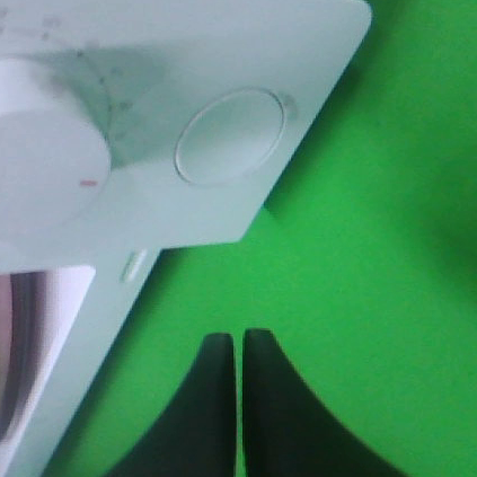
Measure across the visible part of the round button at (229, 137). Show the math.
Real span ≈ 3.3 cm
Endpoints: (177, 167), (283, 107)
Apparent span = √((283 - 177)² + (167 - 107)²) = 122 px
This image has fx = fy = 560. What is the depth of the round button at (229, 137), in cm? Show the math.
Distance = focal length × real span / apparent span = 560 × 3.3 / 122 = 15.1 cm
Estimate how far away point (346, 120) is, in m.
0.180
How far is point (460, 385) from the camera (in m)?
0.152
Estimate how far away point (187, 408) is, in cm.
8.5
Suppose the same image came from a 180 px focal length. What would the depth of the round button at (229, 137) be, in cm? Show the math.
Distance = focal length × real span / apparent span = 180 × 3.3 / 122 = 4.9 cm
